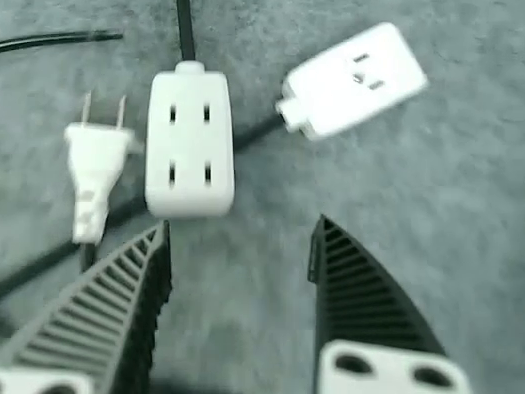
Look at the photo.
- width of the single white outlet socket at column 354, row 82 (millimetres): 32
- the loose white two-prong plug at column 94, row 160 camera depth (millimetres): 157
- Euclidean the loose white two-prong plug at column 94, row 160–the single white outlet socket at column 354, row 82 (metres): 0.103
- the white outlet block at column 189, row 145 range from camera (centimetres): 15.5
